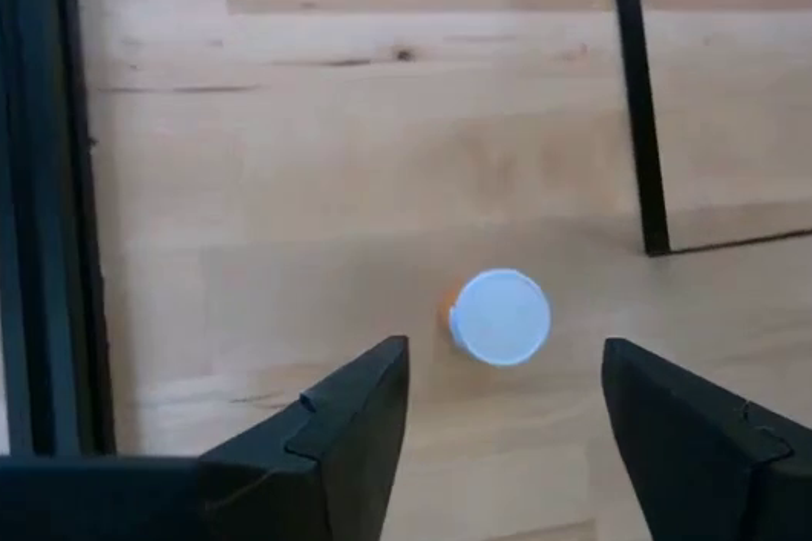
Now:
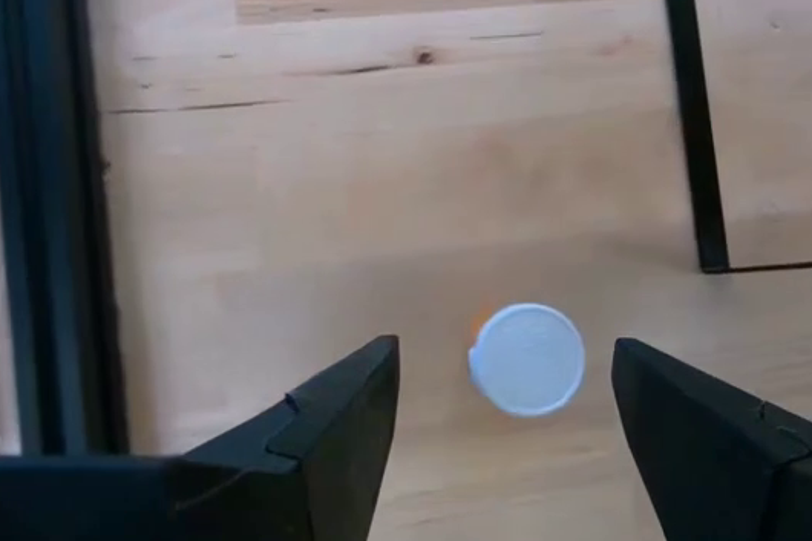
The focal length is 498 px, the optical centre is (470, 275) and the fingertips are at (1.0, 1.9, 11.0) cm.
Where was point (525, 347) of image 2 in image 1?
[499, 306]
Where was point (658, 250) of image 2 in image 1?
[608, 236]
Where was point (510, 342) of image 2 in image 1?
[486, 301]
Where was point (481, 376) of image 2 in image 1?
[460, 330]
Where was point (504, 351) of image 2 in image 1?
[480, 309]
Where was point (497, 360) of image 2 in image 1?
[474, 317]
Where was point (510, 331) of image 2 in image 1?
[486, 292]
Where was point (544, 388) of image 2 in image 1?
[514, 342]
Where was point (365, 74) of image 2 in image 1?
[348, 67]
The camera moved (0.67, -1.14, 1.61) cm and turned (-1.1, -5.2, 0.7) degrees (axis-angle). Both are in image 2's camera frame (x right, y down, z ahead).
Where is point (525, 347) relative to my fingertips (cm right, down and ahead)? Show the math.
Same point in image 1: (499, 306)
Lens distortion: small
With the camera's turn undone = (499, 306) rotated by (1.1, 5.2, -0.7) degrees = (545, 296)
Disparity in y = 296 − 347 = -51 px
Pixels from centre = 296 − 275 = 21 px
Depth = (focal length × move down − pixels from centre × move ahead) ÷ disparity = (498 × (-1.14) − 21 × 1.61) ÷ (-51) = (-567.72 − 33.81) ÷ (-51) = -601.53 ÷ (-51) = 11.8 cm
Right of the camera = (x − centre x) × depth ÷ focal length = (525 − 470) × 11.8 ÷ 498 = 1.3 cm
Down from the camera = (y − centre y) × depth ÷ focal length = (347 − 275) × 11.8 ÷ 498 = 1.7 cm
From the fingertips = (right, down, depth) − fingertips = (1.3, 1.7, 11.8) − (1.0, 1.9, 11.0) = (0.3, -0.2, 0.8) cm
If I closed now, would that point be between the fingertips? maybe
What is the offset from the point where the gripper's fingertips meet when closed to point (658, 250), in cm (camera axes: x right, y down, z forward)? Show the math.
Same point in image 1: (608, 236)
Lens distortion: small
With the camera's turn undone = (608, 236) rotated by (1.1, 5.2, -0.7) degrees = (658, 223)
Disparity in y = 223 − 250 = -27 px
Pixels from centre = 223 − 275 = -52 px
Depth = (focal length × move down − pixels from centre × move ahead) ÷ disparity = (498 × (-1.14) − (-52) × 1.61) ÷ (-27) = (-567.72 − (-83.72)) ÷ (-27) = -484 ÷ (-27) = 17.9 cm
Right of the camera = (x − centre x) × depth ÷ focal length = (658 − 470) × 17.9 ÷ 498 = 6.8 cm
Down from the camera = (y − centre y) × depth ÷ focal length = (250 − 275) × 17.9 ÷ 498 = -0.9 cm
From the fingertips = (right, down, depth) − fingertips = (6.8, -0.9, 17.9) − (1.0, 1.9, 11.0) = (5.8, -2.8, 6.9) cm
If I closed now, would that point be between the fingertips? no
